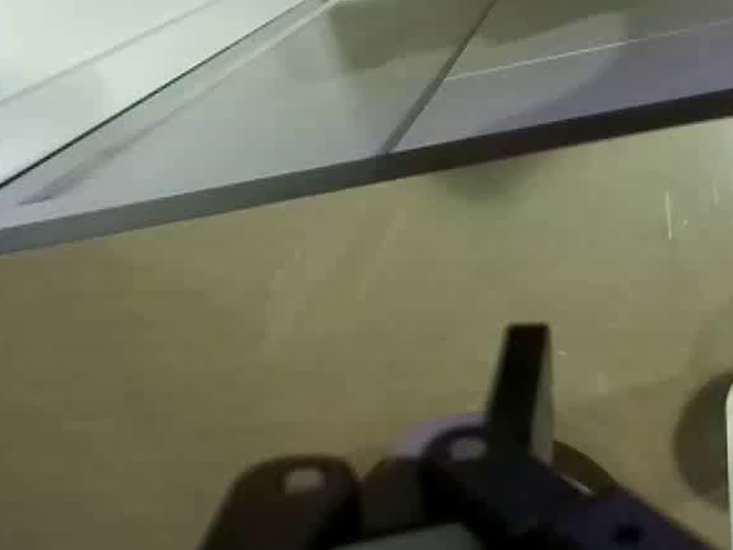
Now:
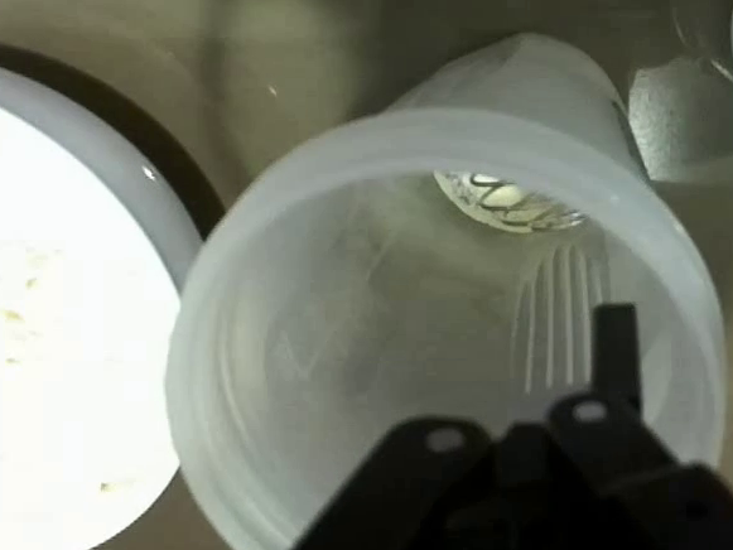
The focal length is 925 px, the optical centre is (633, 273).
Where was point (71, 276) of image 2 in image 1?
out of view
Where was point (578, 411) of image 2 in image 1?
on the gripper
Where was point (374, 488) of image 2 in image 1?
on the gripper
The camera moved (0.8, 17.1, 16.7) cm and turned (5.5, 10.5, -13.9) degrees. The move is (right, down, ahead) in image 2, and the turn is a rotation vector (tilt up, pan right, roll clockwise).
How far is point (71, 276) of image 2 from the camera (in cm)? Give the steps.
Same point in image 1: out of view, so can't triangulate
Depth by eye ≈ 26.0 cm
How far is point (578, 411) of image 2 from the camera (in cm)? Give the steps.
Same point in image 1: it moves with the camera, so can't triangulate
Depth by eye ≈ 12.4 cm
